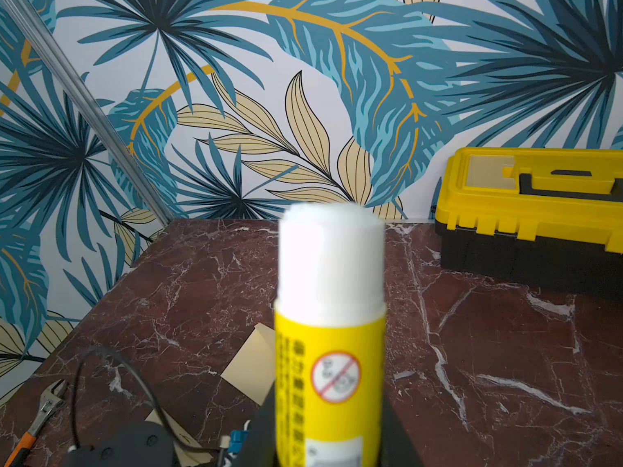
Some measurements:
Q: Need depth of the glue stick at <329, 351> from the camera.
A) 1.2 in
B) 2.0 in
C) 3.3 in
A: B)
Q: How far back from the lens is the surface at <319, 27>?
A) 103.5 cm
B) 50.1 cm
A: B)
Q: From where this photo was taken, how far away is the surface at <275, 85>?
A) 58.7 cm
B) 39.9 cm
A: A)
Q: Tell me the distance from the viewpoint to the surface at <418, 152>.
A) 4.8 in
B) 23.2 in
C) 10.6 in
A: B)
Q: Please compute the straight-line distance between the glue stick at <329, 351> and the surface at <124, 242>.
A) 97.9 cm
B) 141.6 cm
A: A)
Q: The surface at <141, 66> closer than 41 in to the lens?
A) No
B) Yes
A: B)
